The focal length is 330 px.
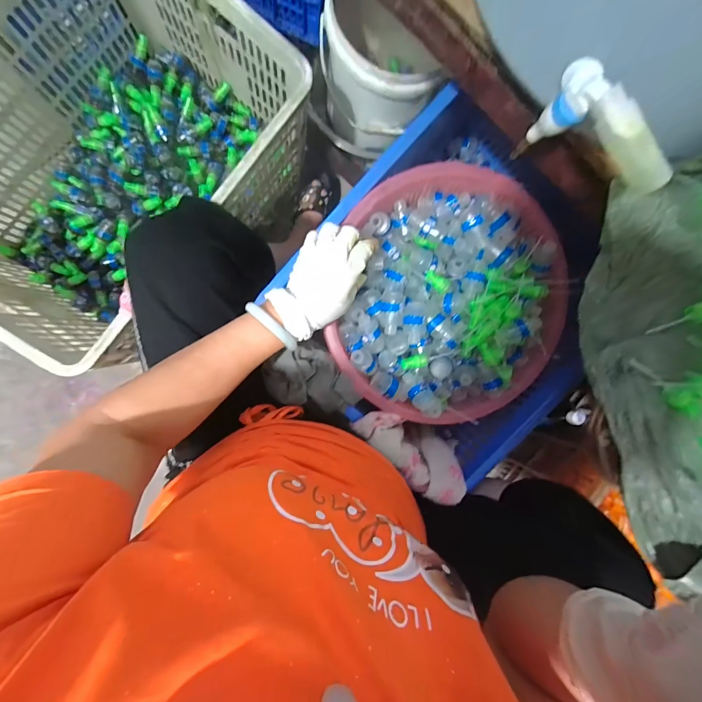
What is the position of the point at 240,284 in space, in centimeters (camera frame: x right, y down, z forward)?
(-14.7, -8.8, 43.8)

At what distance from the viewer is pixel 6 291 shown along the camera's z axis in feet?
1.899

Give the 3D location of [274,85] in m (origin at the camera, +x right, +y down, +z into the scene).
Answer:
(-0.142, -0.495, 0.618)

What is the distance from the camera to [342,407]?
0.471 metres

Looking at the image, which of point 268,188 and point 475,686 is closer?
point 475,686

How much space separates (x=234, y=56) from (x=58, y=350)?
0.608 metres

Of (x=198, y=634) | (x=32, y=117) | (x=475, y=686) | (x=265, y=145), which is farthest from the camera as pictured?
(x=32, y=117)

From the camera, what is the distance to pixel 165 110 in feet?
2.312

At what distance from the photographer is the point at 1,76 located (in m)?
0.546

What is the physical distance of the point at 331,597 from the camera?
0.200 meters

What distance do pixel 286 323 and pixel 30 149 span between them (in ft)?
2.405

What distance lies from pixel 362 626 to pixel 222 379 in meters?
0.242

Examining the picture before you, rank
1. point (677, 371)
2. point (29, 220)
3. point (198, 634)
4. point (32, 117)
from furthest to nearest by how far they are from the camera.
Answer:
point (29, 220) > point (32, 117) > point (677, 371) > point (198, 634)

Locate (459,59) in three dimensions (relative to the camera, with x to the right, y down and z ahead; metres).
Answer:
(0.118, -0.317, 0.361)

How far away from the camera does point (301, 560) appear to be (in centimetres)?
20.5

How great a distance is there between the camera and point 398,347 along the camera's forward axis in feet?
1.502

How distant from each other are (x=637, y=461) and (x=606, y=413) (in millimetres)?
55

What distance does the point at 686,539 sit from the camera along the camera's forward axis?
12.69 inches

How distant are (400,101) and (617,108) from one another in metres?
0.559

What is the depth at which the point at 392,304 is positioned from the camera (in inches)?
17.17

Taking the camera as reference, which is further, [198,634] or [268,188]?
[268,188]

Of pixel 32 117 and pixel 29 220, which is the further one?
pixel 29 220

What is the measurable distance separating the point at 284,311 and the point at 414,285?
0.677 feet
